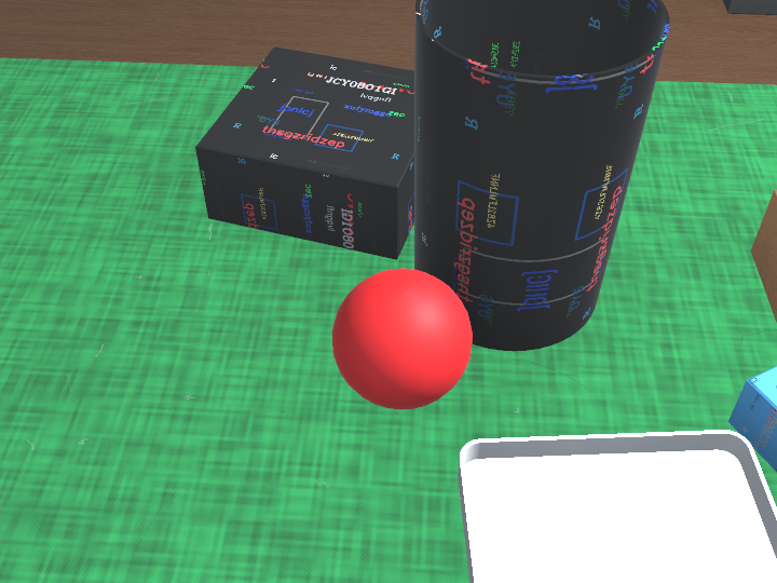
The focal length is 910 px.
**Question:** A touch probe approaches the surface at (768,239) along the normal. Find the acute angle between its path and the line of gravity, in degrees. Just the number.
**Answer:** 90

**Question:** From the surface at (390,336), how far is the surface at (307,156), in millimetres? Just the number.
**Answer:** 123

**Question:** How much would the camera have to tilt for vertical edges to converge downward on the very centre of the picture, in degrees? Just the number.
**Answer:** 45

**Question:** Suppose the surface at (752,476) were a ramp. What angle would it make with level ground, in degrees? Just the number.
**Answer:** 89

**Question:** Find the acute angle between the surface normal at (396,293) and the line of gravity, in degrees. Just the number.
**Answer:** 8

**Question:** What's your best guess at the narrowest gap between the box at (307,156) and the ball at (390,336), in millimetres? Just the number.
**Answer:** 48

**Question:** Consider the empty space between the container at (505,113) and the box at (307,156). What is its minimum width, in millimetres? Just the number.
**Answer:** 9

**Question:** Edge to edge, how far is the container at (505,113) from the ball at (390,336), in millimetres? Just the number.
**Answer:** 7

